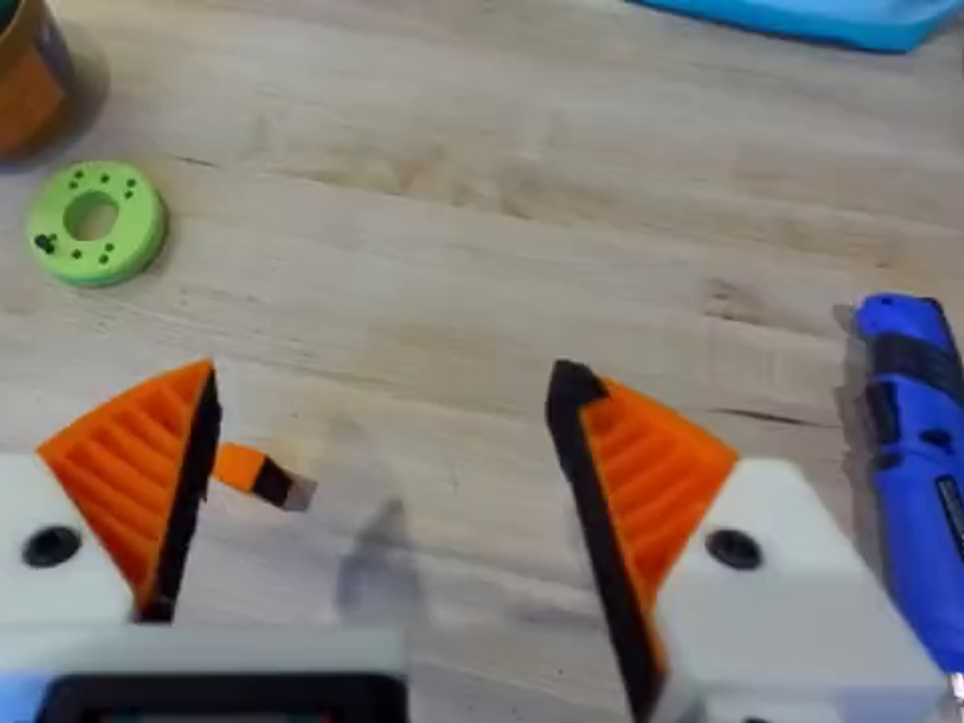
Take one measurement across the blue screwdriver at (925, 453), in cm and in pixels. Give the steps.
Actual size ≈ 20.0 cm
Endpoints: (908, 296), (950, 674)
Size in the image = sqrt((950 - 908)^2 + (674 - 296)^2) = 380 px
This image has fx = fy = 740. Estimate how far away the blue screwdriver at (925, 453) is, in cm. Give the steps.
Distance = focal length * actual size / size in the image = 740 * 20.0 / 380 = 38.9 cm
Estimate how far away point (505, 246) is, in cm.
48.3
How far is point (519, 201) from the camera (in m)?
0.493
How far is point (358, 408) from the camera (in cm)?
45.4
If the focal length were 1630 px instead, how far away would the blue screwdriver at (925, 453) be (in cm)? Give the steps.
Distance = focal length * actual size / size in the image = 1630 * 20.0 / 380 = 85.8 cm
